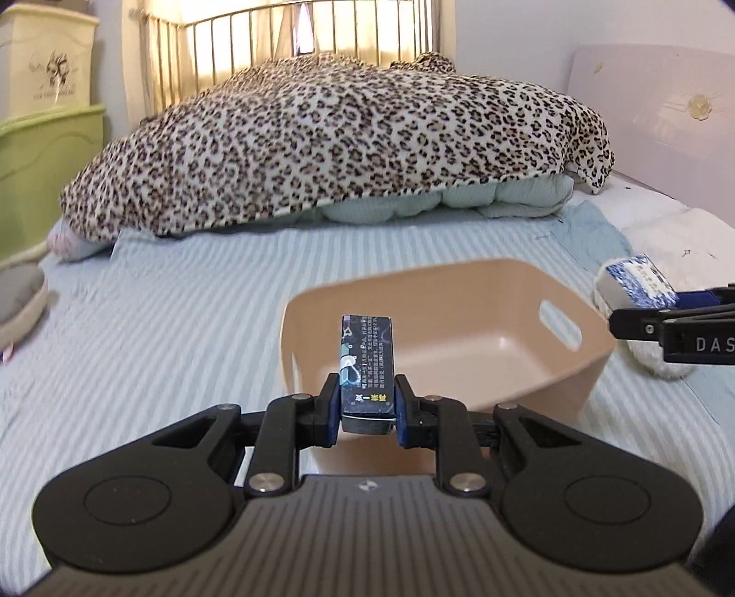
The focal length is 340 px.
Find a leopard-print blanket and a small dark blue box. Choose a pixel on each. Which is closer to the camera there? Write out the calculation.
Leopard-print blanket: at (331, 138), depth ≈ 67.3 cm
Small dark blue box: at (368, 363), depth ≈ 13.7 cm
Comparison: 13.7 < 67.3
Answer: small dark blue box
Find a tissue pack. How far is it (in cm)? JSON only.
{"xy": [636, 283], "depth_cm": 16.8}
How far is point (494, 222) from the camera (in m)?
0.768
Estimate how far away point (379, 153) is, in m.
0.688
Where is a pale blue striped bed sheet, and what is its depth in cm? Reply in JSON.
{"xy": [161, 331], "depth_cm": 45.6}
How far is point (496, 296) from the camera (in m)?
0.413
